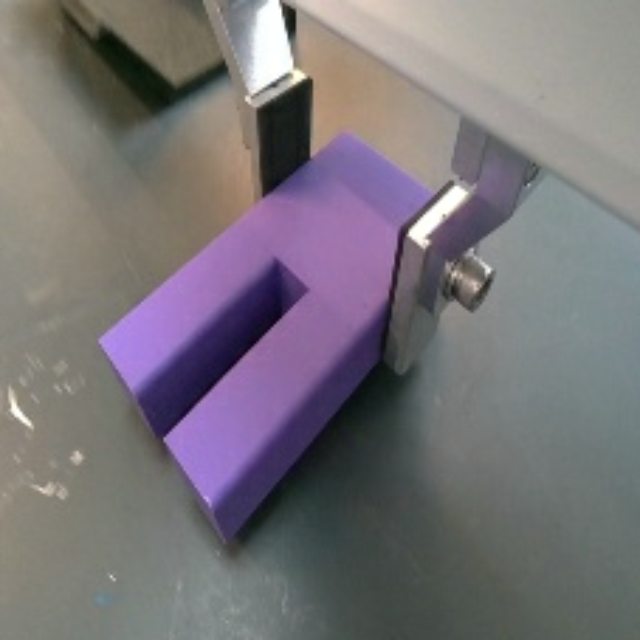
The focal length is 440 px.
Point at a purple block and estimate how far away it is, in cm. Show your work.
Pixel: (266, 370)
Edges: (167, 436), (419, 185)
Apparent size = sqrt((419 - 167)**2 + (436 - 185)**2) = 356 px
Real size ~ 9.6 cm
Depth = focal length * real size / apparent size = 440 * 9.6 / 356 = 11.9 cm
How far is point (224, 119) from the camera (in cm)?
20.6
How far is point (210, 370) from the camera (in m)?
0.130
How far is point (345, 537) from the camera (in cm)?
12.5
